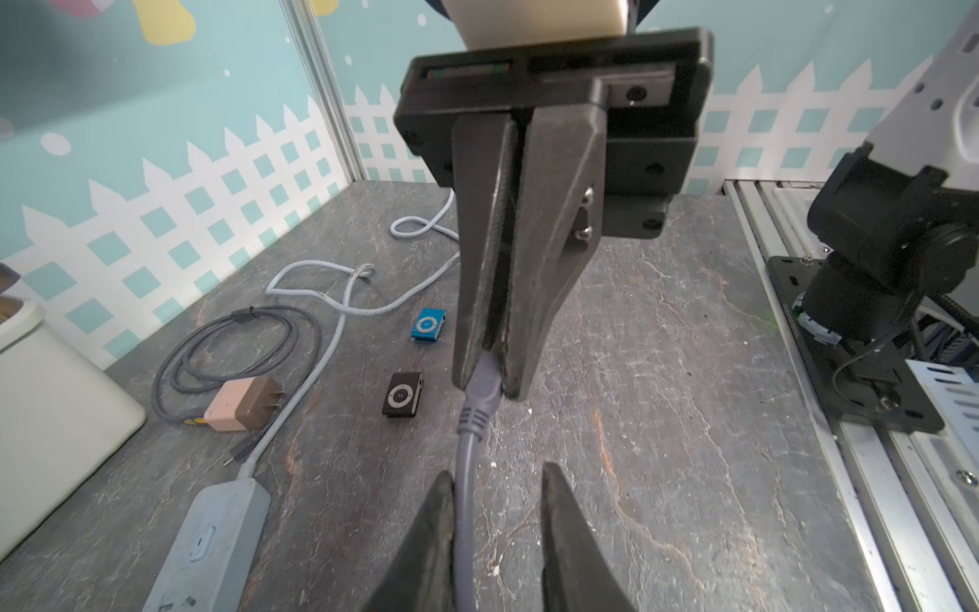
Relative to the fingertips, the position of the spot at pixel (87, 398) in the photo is higher.
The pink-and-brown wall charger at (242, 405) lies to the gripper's left.
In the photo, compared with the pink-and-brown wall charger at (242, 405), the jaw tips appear lower.
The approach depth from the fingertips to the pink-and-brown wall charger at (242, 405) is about 6.7 inches.
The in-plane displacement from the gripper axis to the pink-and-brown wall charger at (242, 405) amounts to 8.9 inches left and 5.2 inches down.
